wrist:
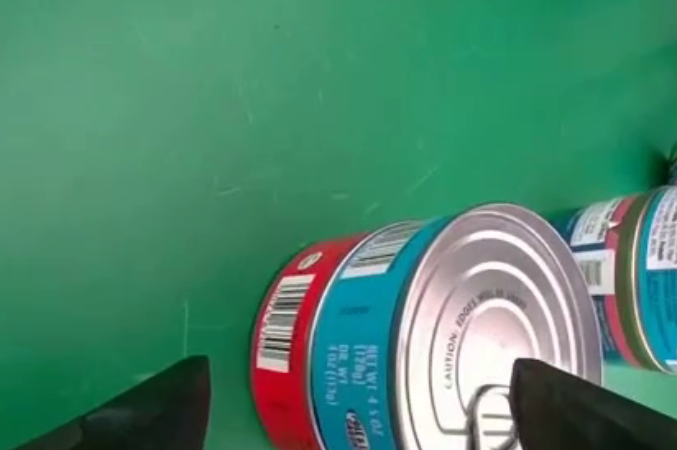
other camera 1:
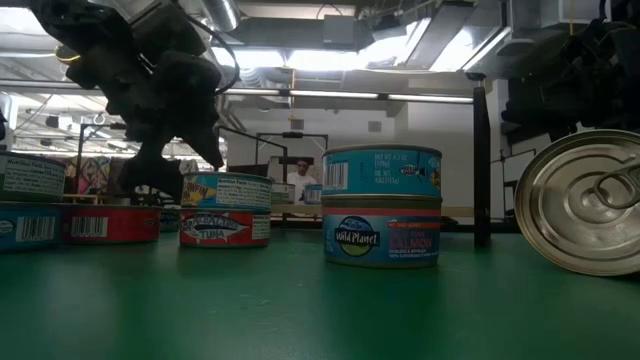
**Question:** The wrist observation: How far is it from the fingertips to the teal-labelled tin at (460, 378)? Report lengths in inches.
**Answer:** 1.2 inches.

